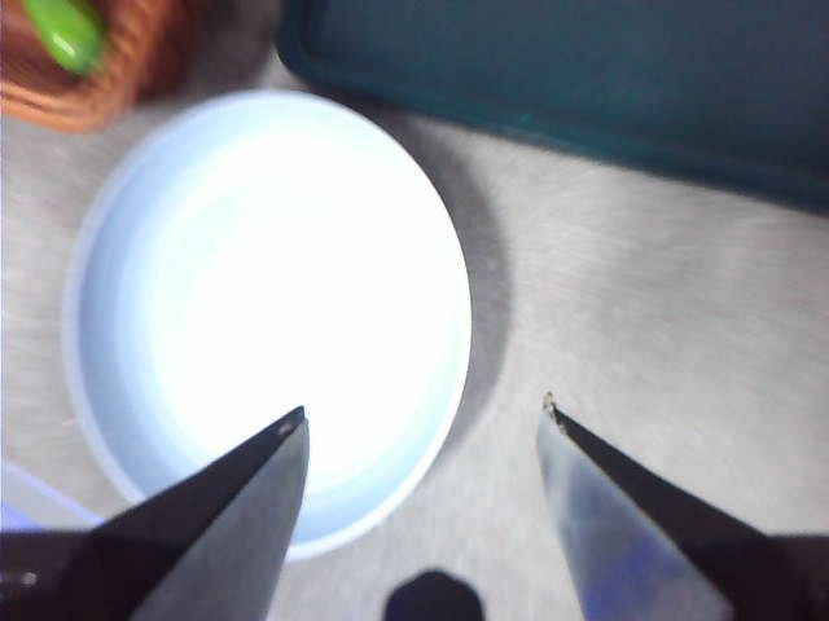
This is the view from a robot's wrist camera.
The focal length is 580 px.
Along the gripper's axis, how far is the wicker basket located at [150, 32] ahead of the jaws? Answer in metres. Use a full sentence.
The remaining forward travel before the fingers are even with the wicker basket located at [150, 32] is 0.169 m.
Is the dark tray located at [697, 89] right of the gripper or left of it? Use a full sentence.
For alignment with the dark tray located at [697, 89], the direction of travel is right.
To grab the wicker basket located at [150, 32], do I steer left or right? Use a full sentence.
The wicker basket located at [150, 32] is positioned to the gripper's left.
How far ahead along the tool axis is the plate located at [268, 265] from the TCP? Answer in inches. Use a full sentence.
The along-axis distance from the fingertips to the plate located at [268, 265] works out to 6.6 in.
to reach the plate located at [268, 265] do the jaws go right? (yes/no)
No.
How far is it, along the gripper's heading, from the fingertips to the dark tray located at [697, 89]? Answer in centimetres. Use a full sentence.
Measured along the approach axis, the fingertips are short of the dark tray located at [697, 89] by 13.7 cm.
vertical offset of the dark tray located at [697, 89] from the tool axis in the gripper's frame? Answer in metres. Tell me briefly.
The gripper should go 0.069 m up.
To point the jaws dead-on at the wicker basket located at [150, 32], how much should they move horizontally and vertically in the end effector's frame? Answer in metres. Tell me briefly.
It's 0.116 m left and 0.091 m up.
